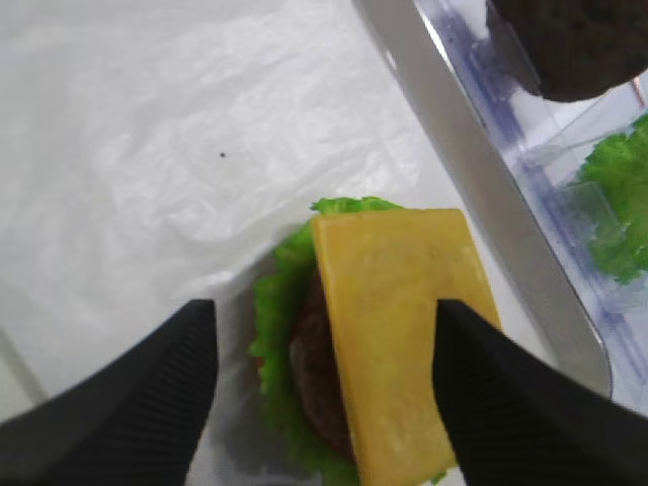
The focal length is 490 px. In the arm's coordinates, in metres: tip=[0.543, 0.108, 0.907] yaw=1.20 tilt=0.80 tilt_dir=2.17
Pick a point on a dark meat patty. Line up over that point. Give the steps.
Dark meat patty: pixel (311, 348)
Going straight down, the gripper lands at: (220, 340)
Error right in the image ≈ 0.017 m
Error up in the image ≈ -0.003 m
Image right, in the arm's axes = (cos(yaw), sin(yaw)) = (cos(1.20), sin(1.20)) = (0.362, 0.932)
Image up, in the arm's axes = (-sin(yaw), cos(yaw)) = (-0.932, 0.362)
Move = error right × image right + error up × image up = 0.017 × (0.362, 0.932) + (-0.003) × (-0.932, 0.362) = (0.009, 0.015) m
Target = tip + move = (0.543, 0.108) + (0.009, 0.015) = (0.552, 0.123) m
Length of the move = √(0.009² + 0.015²) = 0.017 m
Lined up before moving (within 0.02 m)? 0.017 < 0.02, so yes
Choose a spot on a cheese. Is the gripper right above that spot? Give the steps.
Cheese: pixel (388, 262)
Going straight down, the gripper lands at: (220, 340)
Error right in the image ≈ 0.043 m
Error up in the image ≈ 0.027 m
Image right, in the arm's axes = (cos(yaw), sin(yaw)) = (cos(1.20), sin(1.20)) = (0.362, 0.932)
Image up, in the arm's axes = (-sin(yaw), cos(yaw)) = (-0.932, 0.362)
Move = error right × image right + error up × image up = 0.043 × (0.362, 0.932) + 0.027 × (-0.932, 0.362) = (-0.010, 0.050) m
Target = tip + move = (0.543, 0.108) + (-0.010, 0.050) = (0.533, 0.158) m
Length of the move = √((-0.010)² + 0.050²) = 0.051 m
Lined up (within 0.02 m)? 0.051 ≥ 0.02, so no
